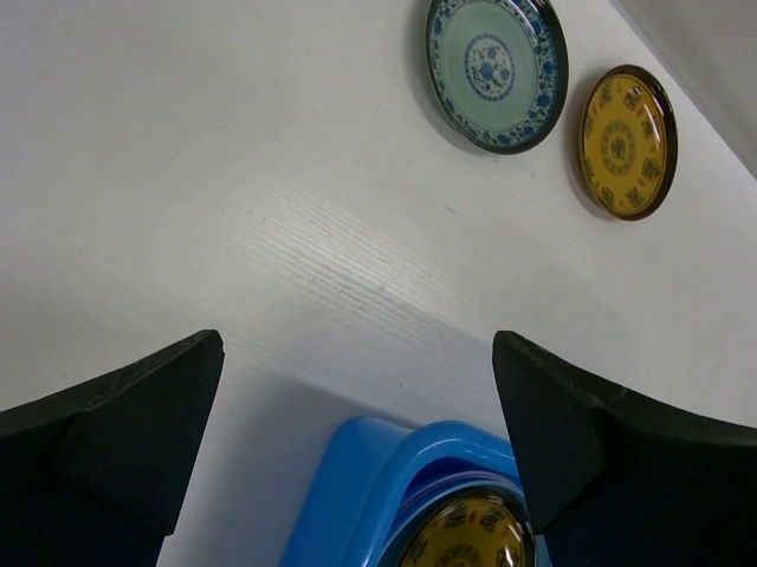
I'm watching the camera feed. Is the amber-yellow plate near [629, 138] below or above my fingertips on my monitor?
Above.
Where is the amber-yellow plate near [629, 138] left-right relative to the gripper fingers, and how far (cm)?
Right 26.3cm.
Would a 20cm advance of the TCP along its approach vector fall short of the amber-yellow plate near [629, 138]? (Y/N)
Y.
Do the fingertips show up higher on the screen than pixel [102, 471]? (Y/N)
Y.
